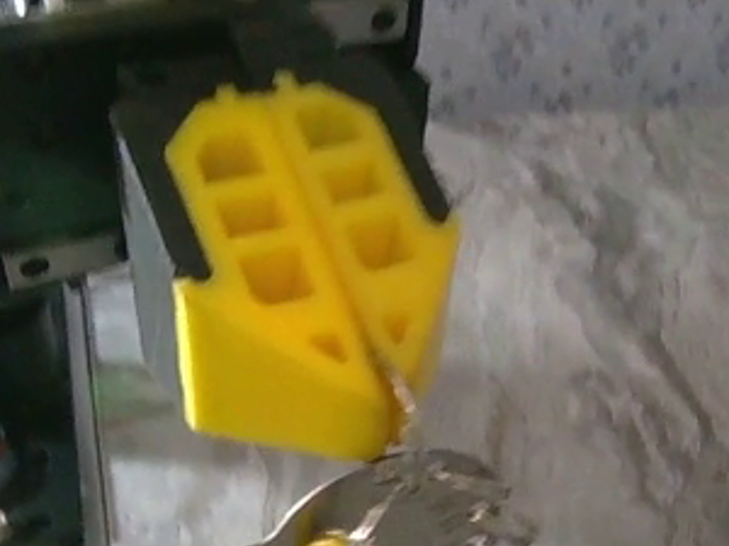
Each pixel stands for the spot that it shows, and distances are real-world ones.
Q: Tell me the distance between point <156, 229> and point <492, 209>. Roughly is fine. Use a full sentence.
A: The vector from point <156, 229> to point <492, 209> has a length of 54 cm.
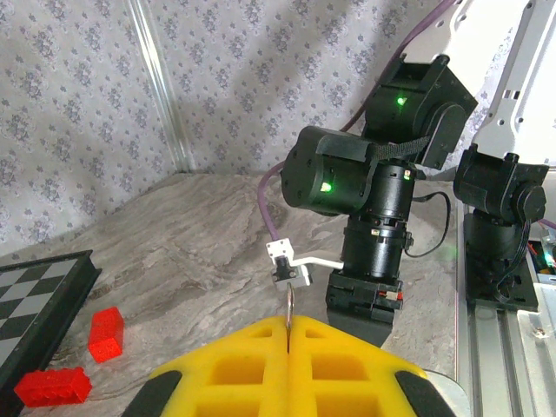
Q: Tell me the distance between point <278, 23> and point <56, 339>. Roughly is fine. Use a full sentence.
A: The vector from point <278, 23> to point <56, 339> has a length of 70 cm.
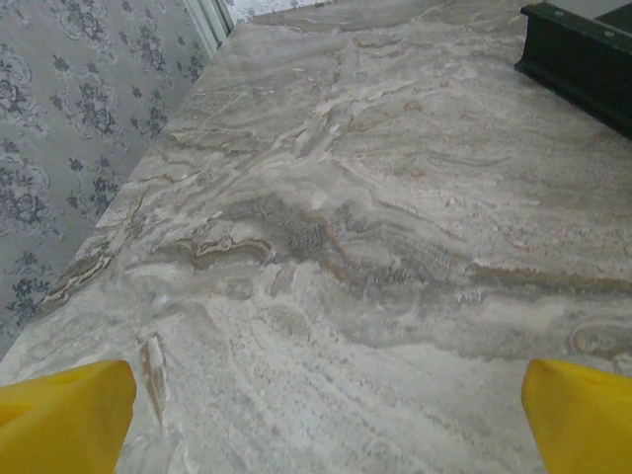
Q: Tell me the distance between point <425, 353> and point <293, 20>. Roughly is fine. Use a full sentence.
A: The vector from point <425, 353> to point <293, 20> has a length of 43 cm.
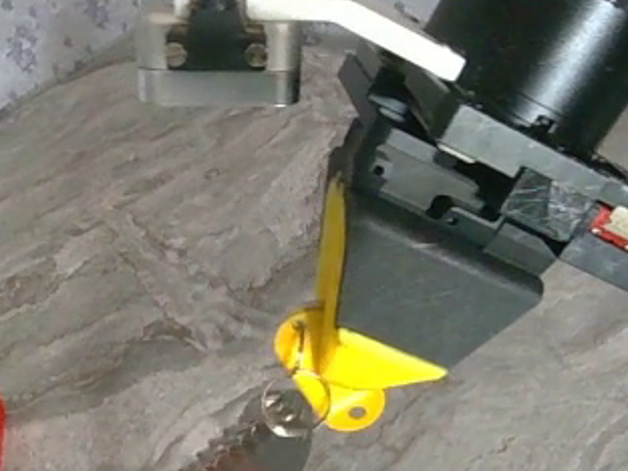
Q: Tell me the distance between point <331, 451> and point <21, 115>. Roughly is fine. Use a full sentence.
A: The vector from point <331, 451> to point <21, 115> has a length of 51 cm.
